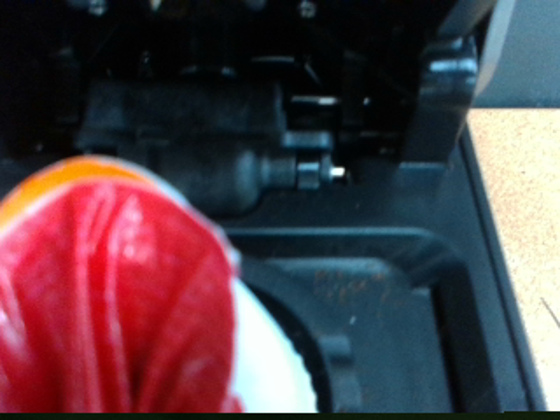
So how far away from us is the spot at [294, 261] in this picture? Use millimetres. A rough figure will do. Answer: 115
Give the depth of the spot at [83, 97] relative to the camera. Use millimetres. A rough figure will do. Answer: 125
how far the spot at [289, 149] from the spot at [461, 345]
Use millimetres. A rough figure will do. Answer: 52
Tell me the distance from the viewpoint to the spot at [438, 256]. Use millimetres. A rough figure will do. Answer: 110
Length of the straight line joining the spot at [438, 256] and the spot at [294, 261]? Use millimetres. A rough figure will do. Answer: 30
